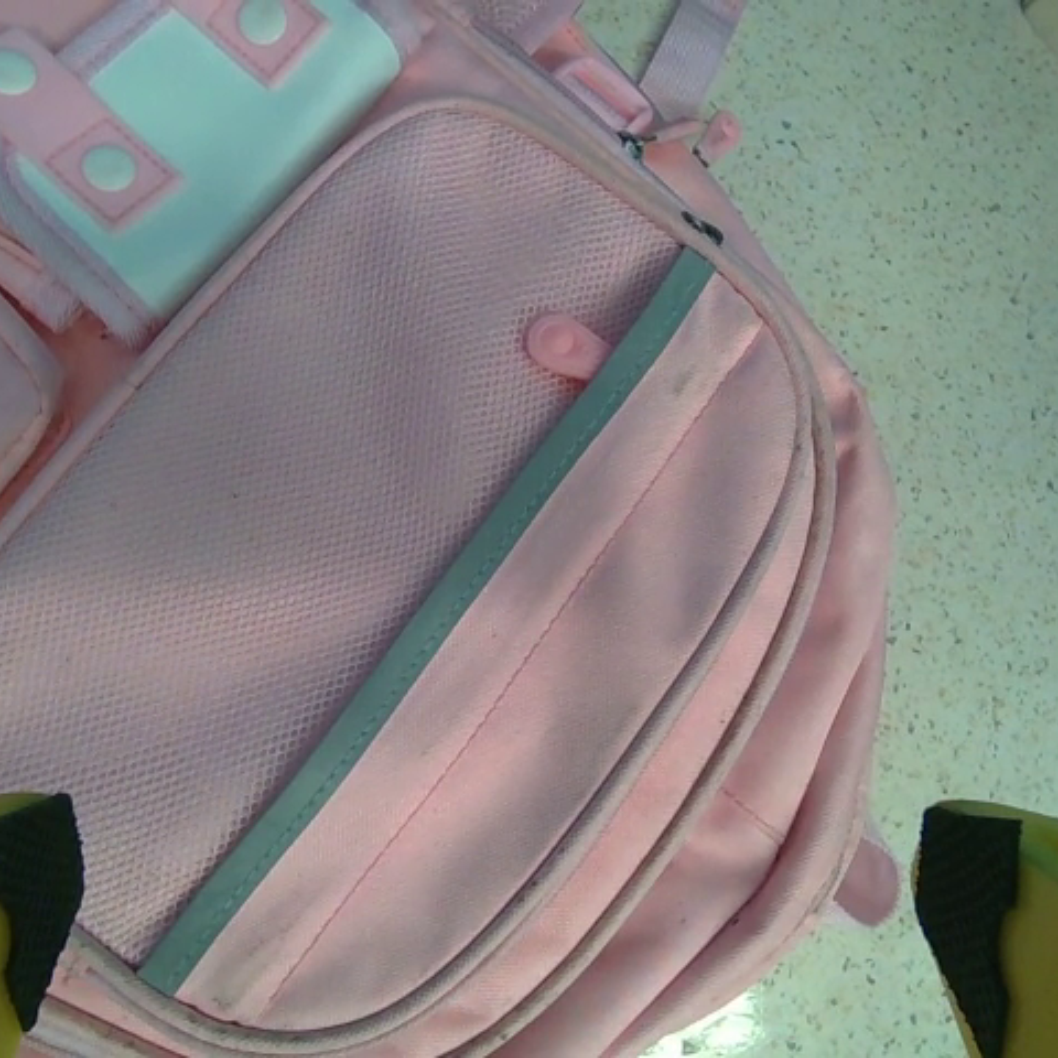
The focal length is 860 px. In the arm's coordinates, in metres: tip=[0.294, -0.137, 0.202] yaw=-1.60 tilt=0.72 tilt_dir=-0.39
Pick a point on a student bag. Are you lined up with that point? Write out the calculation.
Student bag: pixel (435, 552)
Going straight down, the gripper lands at: (358, 768)
Gap right in the picture: about 0.017 m
Gap up in the picture: about 0.050 m
Picture right, in the arm's axes = (cos(yaw), sin(yaw)) = (cos(-1.60), sin(-1.60)) = (-0.029, -1.000)
Picture up, in the arm's axes = (-sin(yaw), cos(yaw)) = (1.000, -0.029)
Move = gap right * picture right + gap up * picture up = 0.017 * (-0.029, -1.000) + 0.050 * (1.000, -0.029) = (0.050, -0.018) m
Target = tip + move = (0.294, -0.137) + (0.050, -0.018) = (0.344, -0.155) m
Length of the move = sqrt(0.050^2 + (-0.018)^2) = 0.053 m
Lined up (within 0.02 m)? 0.053 >= 0.02, so no
